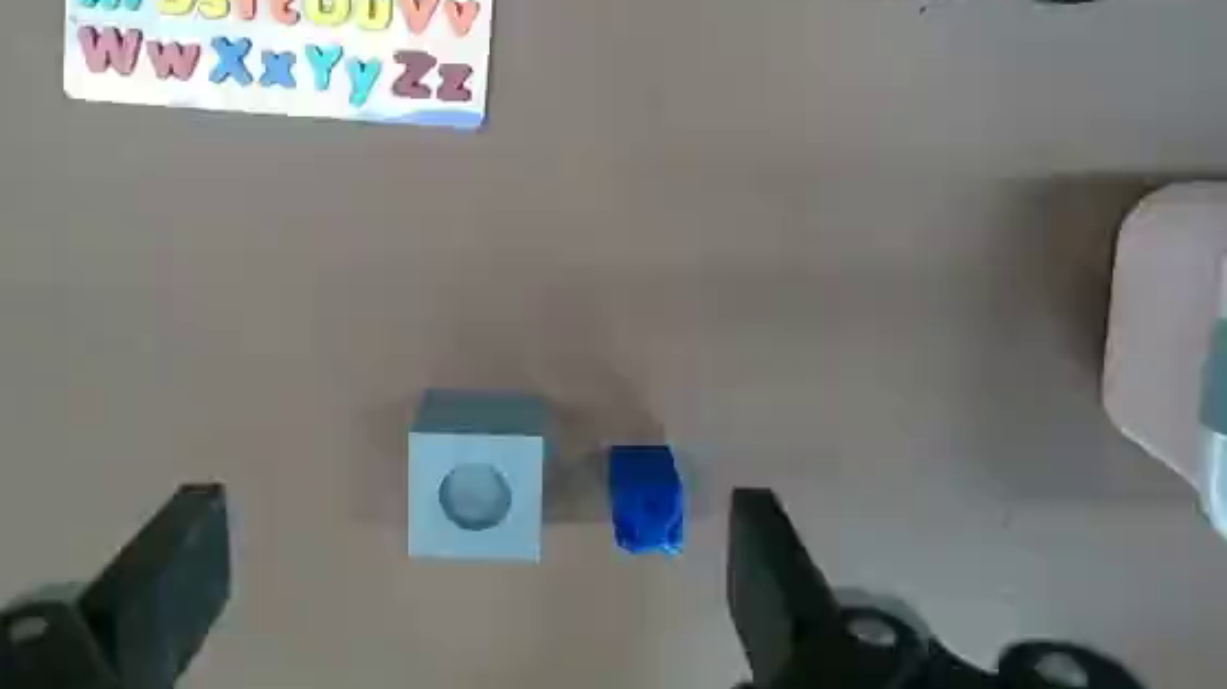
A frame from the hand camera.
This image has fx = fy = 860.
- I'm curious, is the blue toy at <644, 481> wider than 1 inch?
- Yes
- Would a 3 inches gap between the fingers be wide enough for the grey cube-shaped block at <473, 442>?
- No
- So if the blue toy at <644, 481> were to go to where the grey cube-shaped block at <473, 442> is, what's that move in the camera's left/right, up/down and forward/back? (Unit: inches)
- 4.6 inches to the left; 1.4 inches up; 1.1 inches back
